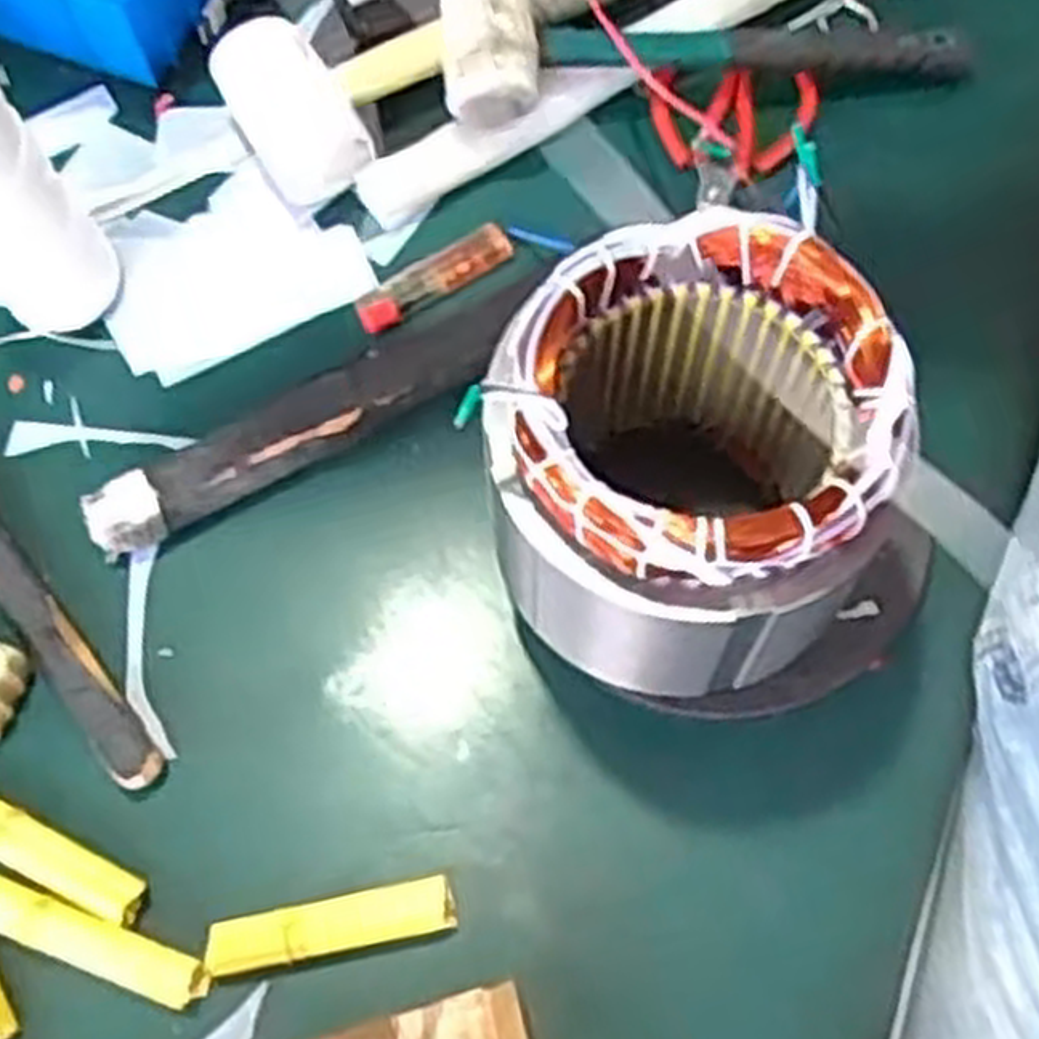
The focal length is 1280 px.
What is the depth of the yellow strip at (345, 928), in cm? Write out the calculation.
Opposite edges: (202, 955), (453, 901)
Actual size ≈ 10.5 cm
Apparent size = √((453 − 202)² + (955 − 901)²) = 257 px
Depth = focal length × actual size ÷ apparent size = 1280 × 10.5 ÷ 257 = 52.3 cm
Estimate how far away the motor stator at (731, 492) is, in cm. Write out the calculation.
Opposite edges: (709, 206), (709, 708)
Actual size ≈ 20.4 cm
Apparent size = 708 − 206 = 502 px
Depth = focal length × actual size ÷ apparent size = 1280 × 20.4 ÷ 502 = 52.0 cm
